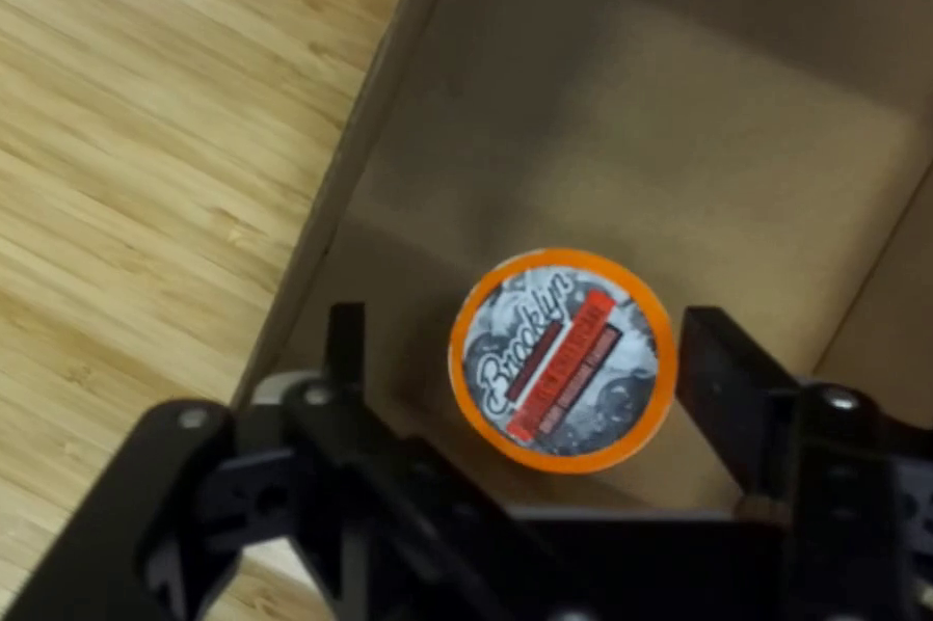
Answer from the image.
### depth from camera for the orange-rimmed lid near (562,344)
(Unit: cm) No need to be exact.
about 17 centimetres

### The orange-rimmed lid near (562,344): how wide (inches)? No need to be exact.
about 2 inches

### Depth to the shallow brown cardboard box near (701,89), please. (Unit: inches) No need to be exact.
about 8 inches

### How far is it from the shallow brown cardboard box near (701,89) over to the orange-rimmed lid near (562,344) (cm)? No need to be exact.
about 9 centimetres

